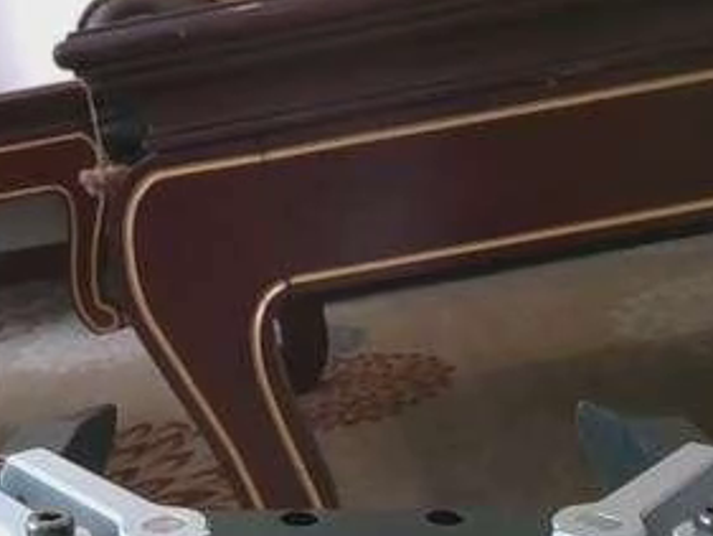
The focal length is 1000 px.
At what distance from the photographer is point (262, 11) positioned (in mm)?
646

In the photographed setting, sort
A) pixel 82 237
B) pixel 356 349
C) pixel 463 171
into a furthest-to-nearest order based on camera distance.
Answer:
pixel 82 237
pixel 356 349
pixel 463 171

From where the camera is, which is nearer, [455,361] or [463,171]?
[463,171]

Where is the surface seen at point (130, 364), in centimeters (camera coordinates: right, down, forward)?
(-39.9, 16.9, 176.4)

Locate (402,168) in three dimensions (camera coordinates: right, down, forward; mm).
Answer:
(32, -70, 708)

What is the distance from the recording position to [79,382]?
170.3 cm

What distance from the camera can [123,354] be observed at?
1.828m

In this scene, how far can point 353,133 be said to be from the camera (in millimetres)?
699

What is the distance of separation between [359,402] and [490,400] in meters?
0.183

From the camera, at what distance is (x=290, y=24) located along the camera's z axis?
2.147ft

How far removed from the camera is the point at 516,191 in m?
0.719

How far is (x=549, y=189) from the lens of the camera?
2.363ft

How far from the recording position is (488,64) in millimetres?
693

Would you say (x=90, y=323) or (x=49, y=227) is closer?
(x=90, y=323)

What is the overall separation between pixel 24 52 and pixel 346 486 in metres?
1.984

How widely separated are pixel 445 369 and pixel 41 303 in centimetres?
128.5

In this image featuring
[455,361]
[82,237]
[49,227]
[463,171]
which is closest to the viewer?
[463,171]

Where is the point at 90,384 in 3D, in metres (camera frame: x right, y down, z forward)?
(-0.447, 0.195, 1.672)

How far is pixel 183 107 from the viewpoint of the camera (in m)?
0.685

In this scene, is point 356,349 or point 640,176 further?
point 356,349

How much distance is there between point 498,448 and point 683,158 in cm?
52.8

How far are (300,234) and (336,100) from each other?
0.099 m

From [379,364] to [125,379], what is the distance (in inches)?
17.19
